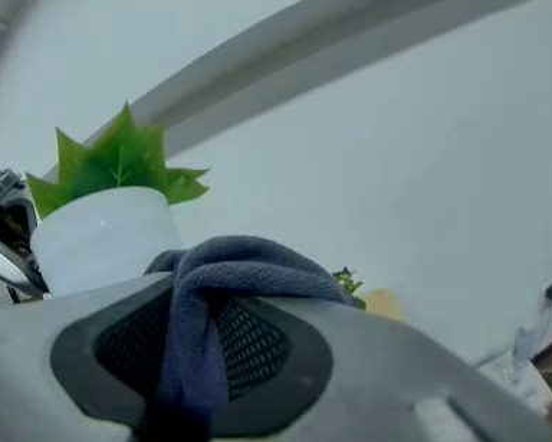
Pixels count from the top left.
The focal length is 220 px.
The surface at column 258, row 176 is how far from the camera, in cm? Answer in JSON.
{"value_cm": 60.6}

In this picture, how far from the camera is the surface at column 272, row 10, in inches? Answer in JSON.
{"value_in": 13.8}

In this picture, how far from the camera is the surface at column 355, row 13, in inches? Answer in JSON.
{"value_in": 17.9}

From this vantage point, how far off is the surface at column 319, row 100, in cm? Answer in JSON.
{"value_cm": 53.8}

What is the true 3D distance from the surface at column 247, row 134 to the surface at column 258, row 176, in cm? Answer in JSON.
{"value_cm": 12.2}

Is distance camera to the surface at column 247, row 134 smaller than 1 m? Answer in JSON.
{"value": true}

